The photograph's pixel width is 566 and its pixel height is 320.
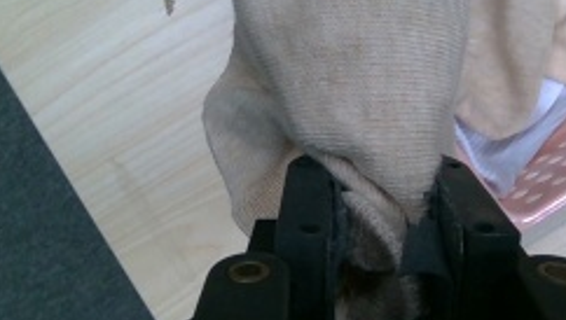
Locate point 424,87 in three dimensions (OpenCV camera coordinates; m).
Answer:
(0.026, -0.013, 0.092)

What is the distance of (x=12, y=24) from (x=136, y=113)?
0.096 metres

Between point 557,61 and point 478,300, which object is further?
point 557,61

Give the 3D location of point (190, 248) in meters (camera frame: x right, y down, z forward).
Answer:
(-0.057, 0.056, 0.323)

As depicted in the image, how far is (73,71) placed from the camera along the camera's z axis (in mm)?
330

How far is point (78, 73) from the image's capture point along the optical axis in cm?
33.0

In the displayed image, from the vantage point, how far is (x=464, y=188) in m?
0.090

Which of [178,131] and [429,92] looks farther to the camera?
[178,131]

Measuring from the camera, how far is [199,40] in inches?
12.66

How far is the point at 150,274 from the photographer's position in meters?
0.326

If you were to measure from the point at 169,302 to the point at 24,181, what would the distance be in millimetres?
793

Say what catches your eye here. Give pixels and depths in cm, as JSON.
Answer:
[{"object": "tan sock", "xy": [349, 99], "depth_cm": 9.2}]

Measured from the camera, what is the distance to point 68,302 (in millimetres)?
995

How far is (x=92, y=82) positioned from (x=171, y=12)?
2.61 inches

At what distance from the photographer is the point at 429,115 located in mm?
93

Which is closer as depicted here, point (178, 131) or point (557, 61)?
point (557, 61)

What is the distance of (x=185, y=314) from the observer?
324 millimetres

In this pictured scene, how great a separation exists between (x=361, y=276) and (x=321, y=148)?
26 millimetres
